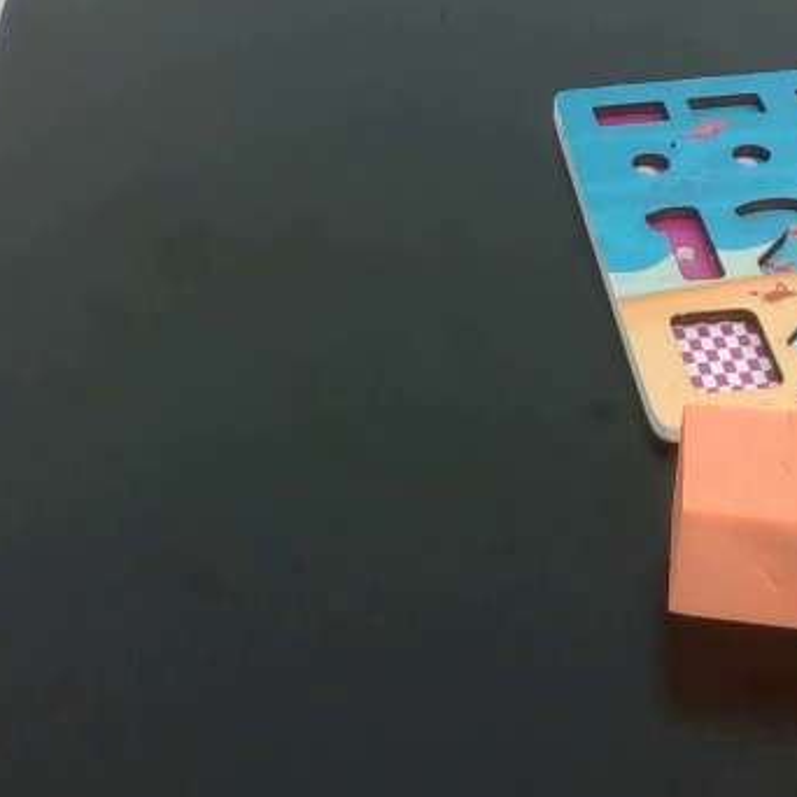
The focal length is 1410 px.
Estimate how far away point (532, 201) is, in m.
0.489
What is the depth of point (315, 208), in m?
0.490
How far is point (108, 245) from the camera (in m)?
0.476
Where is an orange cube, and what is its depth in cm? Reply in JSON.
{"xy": [760, 499], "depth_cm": 32.8}
